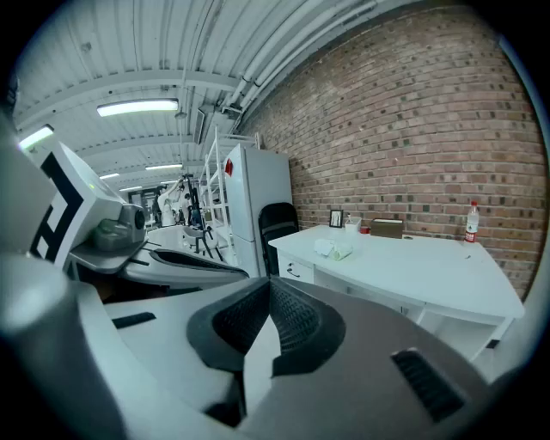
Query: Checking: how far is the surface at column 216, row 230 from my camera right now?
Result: I'd say 225.6 centimetres.
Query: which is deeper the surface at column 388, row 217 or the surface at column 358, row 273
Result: The surface at column 388, row 217, by depth.
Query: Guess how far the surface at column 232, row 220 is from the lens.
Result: Roughly 144.0 centimetres from the viewpoint.
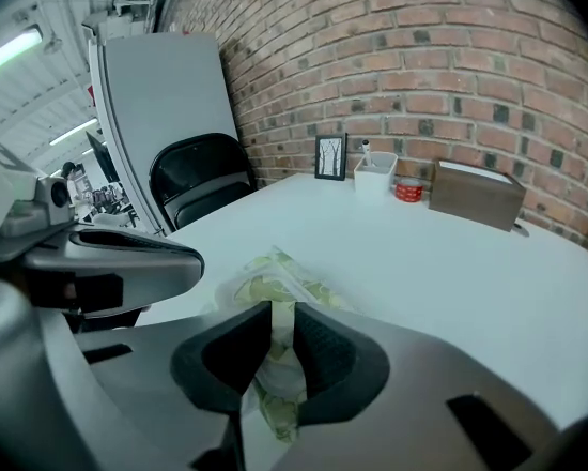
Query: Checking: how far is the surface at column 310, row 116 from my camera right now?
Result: I'd say 48.7 centimetres.
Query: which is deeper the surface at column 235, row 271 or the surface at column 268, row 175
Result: The surface at column 268, row 175, by depth.
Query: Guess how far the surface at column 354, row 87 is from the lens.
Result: Roughly 34.5 centimetres from the viewpoint.
